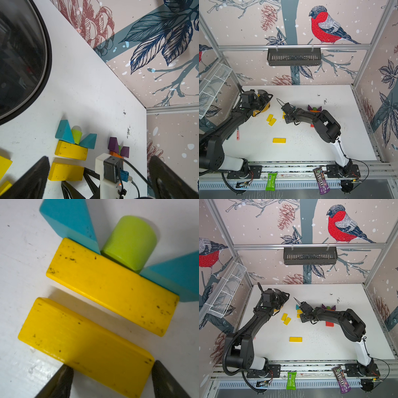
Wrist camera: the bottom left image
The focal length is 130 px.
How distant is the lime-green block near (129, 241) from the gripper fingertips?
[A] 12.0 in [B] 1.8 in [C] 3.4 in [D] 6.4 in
C
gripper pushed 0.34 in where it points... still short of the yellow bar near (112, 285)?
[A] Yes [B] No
A
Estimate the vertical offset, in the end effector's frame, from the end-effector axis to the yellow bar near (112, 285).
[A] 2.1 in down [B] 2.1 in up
B
